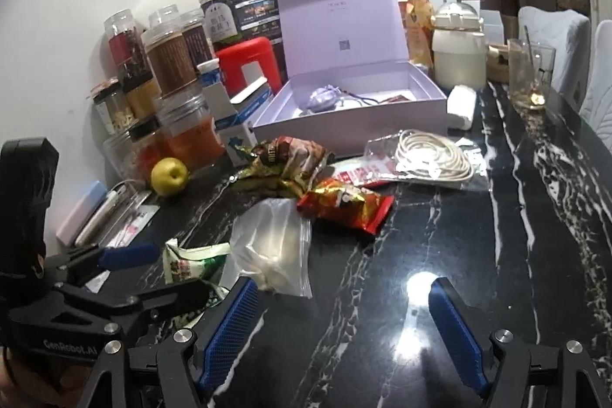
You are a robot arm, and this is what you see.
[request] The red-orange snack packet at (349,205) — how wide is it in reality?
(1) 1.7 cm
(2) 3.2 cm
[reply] 2
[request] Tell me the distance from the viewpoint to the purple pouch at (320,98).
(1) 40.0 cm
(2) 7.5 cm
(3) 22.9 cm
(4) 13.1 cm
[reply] 1
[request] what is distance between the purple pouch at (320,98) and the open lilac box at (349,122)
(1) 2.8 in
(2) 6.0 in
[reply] 2
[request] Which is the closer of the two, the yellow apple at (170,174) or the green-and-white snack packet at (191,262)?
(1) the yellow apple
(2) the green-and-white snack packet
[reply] 2
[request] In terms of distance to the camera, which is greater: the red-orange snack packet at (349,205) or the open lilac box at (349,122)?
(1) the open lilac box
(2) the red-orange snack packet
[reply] 1
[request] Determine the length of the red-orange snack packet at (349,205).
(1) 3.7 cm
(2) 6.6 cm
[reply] 2
